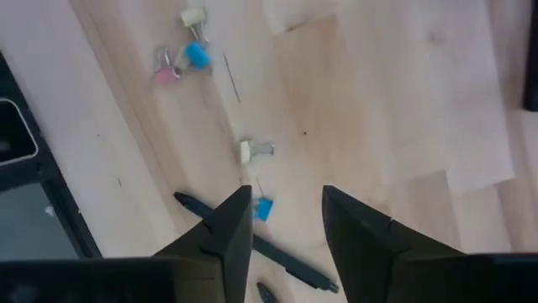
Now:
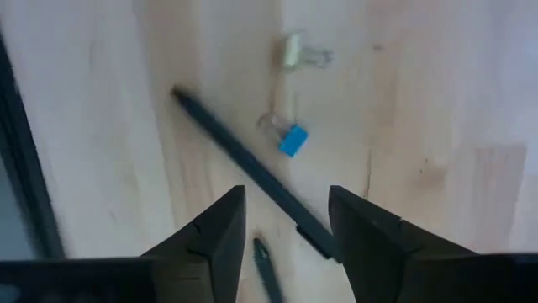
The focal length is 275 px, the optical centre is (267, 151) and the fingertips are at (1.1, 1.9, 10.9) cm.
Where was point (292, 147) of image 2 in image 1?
[264, 214]
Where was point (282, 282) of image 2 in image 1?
out of view
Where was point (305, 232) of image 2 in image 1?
[294, 273]
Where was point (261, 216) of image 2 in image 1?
[259, 267]
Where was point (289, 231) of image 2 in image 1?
[282, 273]
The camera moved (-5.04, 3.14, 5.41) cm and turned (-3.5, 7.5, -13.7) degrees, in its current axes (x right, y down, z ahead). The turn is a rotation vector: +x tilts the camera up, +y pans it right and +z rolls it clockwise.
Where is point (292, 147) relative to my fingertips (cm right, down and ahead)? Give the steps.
In image 1: (264, 214)
Lens distortion: small
With the camera's turn undone = (264, 214) rotated by (3.5, -7.5, 13.7) degrees = (215, 191)
Parallax in x = 215 - 292 = -77 px
Pixels from centre = 215 - 267 = -52 px
Depth = (focal length * move right - pixels from centre * move ahead) / parallax = (275 * (-5.04) - (-52) * 5.41) / (-77) = (-1386 - (-281.32)) / (-77) = -1104.68 / (-77) = 14.3 cm
Right of the camera = (x - centre x) * depth / focal length = (292 - 267) * 14.3 / 275 = 1.3 cm
Down from the camera = (y - centre y) * depth / focal length = (147 - 151) * 14.3 / 275 = -0.2 cm
From the fingertips = (right, down, depth) - fingertips = (1.3, -0.2, 14.3) - (1.1, 1.9, 10.9) = (0.2, -2.1, 3.4) cm
Is that point where the fingertips would close? no
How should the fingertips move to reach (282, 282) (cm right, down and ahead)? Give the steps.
In image 1: out of view, so can't triangulate
Depth by eye: about 17.2 cm
Right of the camera = (x - centre x) * depth / focal length = (282 - 267) * 17.2 / 275 = 0.9 cm
Down from the camera = (y - centre y) * depth / focal length = (282 - 151) * 17.2 / 275 = 8.2 cm
From the fingertips = (right, down, depth) - fingertips = (0.9, 8.2, 17.2) - (1.1, 1.9, 10.9) = (-0.2, 6.3, 6.3) cm
Is that point where the fingertips would close? no
